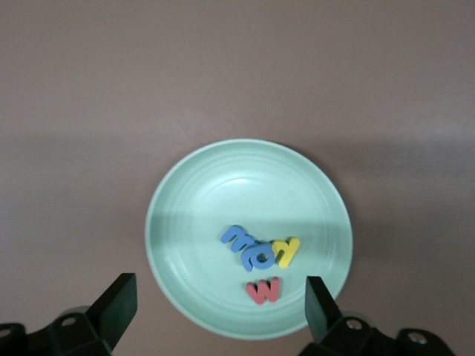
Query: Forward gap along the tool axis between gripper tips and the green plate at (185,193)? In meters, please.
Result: 0.136 meters.
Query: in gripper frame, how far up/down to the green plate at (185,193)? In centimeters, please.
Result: Up: 3.7 centimeters.
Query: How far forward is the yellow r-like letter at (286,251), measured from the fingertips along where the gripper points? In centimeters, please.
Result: 12.3 centimeters.
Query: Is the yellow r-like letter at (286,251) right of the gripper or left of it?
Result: Right.
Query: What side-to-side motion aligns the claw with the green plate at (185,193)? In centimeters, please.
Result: Left: 4.5 centimeters.
